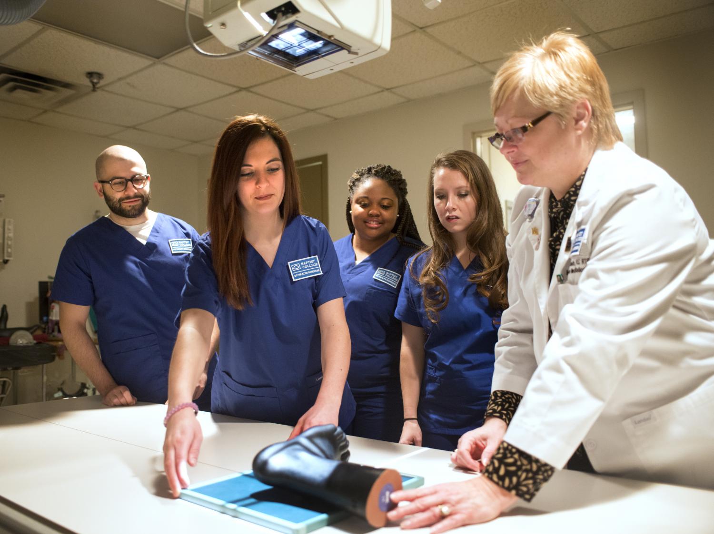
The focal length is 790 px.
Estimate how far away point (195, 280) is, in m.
1.838
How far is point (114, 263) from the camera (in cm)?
230.4
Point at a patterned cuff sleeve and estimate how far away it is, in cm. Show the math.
Position in the image: (518, 471)
Opposite edges: (490, 460), (545, 482)
Apparent size = sqrt((545 - 490)^2 + (482 - 460)^2) = 59 px
True size: about 9.8 cm
Depth = focal length * true size / apparent size = 790 * 9.8 / 59 = 131.2 cm
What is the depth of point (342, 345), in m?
1.845
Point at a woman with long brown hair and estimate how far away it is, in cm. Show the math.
Position in the image: (258, 300)
Opposite edges: (178, 494), (266, 118)
Apparent size = sqrt((266 - 178)^2 + (494 - 118)^2) = 386 px
True size: about 92.1 cm
Depth = focal length * true size / apparent size = 790 * 92.1 / 386 = 188.5 cm
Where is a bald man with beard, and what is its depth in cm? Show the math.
Position in the image: (127, 288)
Opposite edges: (116, 145), (131, 403)
Apparent size = sqrt((131 - 116)^2 + (403 - 145)^2) = 258 px
True size: about 76.1 cm
Depth = focal length * true size / apparent size = 790 * 76.1 / 258 = 233.0 cm
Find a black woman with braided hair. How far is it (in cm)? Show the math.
Position in the image: (375, 293)
Opposite edges: (375, 438), (378, 165)
Apparent size = sqrt((378 - 375)^2 + (438 - 165)^2) = 273 px
True size: about 82.0 cm
Depth = focal length * true size / apparent size = 790 * 82.0 / 273 = 237.3 cm
